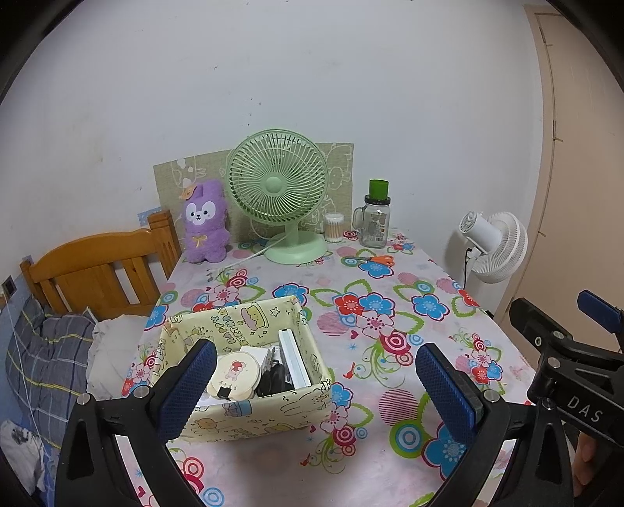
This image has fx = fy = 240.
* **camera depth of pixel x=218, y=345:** 33.0 centimeters
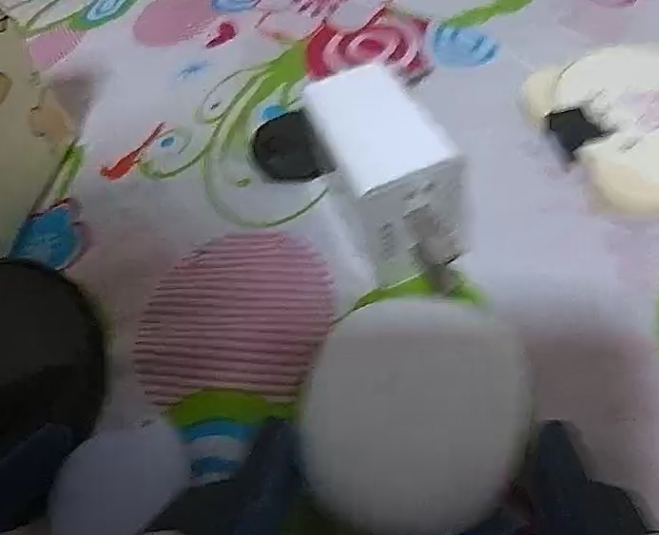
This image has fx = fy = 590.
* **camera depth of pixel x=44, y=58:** 28.6 centimeters
